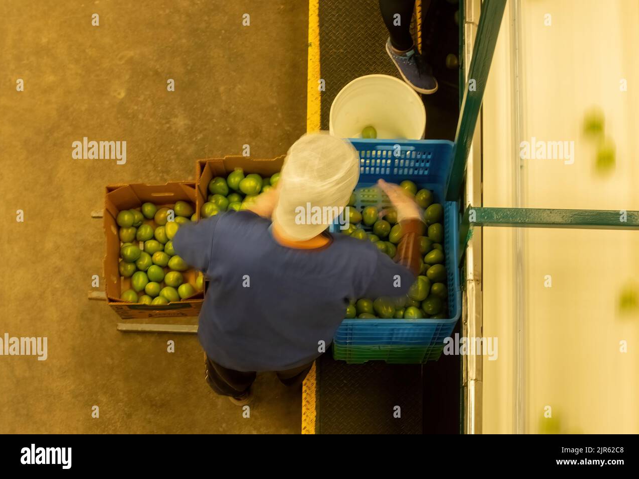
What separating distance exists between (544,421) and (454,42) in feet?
8.64

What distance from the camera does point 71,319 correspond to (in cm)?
372

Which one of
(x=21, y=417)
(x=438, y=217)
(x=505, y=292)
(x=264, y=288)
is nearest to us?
(x=264, y=288)

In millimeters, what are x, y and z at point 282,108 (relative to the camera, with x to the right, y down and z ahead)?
(-267, -940, 4083)

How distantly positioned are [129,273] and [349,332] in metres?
1.45

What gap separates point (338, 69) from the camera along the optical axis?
3.62 metres

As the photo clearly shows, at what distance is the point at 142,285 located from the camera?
334 cm

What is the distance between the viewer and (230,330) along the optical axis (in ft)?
7.27

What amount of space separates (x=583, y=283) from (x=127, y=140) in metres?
3.10

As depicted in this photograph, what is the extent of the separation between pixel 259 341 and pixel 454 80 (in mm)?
2466

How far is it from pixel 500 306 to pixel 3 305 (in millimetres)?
3155

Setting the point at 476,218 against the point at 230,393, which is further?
the point at 230,393

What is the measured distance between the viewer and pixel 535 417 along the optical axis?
2.28 m

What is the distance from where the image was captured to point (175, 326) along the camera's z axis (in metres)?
3.64

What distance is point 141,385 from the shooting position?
3.60 m

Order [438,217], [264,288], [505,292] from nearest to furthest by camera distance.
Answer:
[264,288], [505,292], [438,217]

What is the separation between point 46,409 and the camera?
11.7ft

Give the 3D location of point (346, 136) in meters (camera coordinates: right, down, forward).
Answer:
(0.16, -0.61, 3.38)

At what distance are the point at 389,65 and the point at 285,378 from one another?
2.07m

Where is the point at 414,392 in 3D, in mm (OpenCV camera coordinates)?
(536, 869, 3214)

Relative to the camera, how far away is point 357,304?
2.82 metres

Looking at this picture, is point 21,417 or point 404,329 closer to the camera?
point 404,329

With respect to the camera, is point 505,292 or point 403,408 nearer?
point 505,292
